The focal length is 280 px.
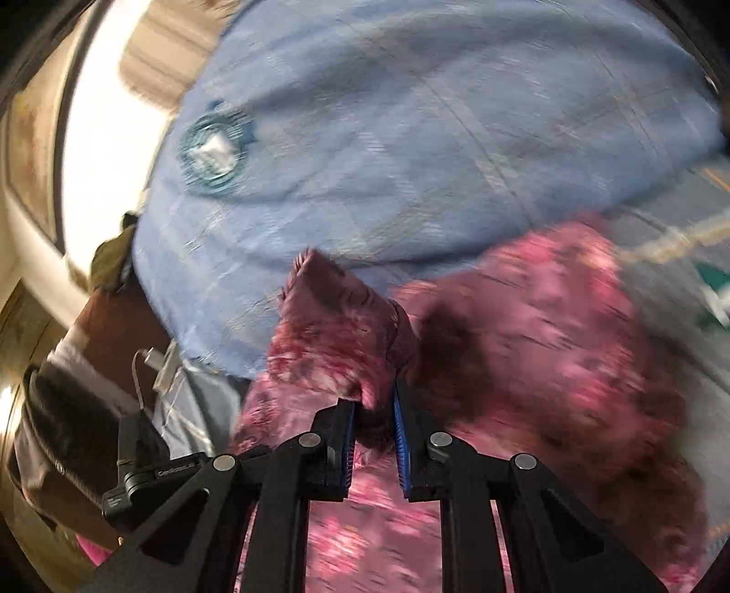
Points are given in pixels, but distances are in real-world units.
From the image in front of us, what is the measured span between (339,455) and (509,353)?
0.389 ft

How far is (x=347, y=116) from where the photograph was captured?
0.697 feet

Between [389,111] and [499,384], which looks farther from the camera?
[389,111]

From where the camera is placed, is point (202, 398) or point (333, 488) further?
point (202, 398)

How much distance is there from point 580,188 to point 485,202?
8.6 cm

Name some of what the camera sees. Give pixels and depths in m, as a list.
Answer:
- round badge [214,152]: 0.275 m
- blue checked fabric [410,136]: 0.205 m
- pink floral cloth [547,319]: 0.135 m

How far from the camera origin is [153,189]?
0.361 metres

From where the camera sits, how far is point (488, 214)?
21.0 centimetres

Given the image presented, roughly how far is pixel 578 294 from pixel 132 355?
833 mm

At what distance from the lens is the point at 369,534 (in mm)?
148

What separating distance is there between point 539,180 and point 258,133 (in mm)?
281

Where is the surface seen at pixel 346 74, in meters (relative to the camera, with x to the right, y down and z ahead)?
(-0.020, -0.209, 0.185)

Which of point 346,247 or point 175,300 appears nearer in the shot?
point 346,247

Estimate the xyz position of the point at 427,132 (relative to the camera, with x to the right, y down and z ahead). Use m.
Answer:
(0.048, -0.147, 0.198)

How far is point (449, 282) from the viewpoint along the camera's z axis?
0.208 meters

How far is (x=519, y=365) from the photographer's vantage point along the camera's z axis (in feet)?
0.459

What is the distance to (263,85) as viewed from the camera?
207mm

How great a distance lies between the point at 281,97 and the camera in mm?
213
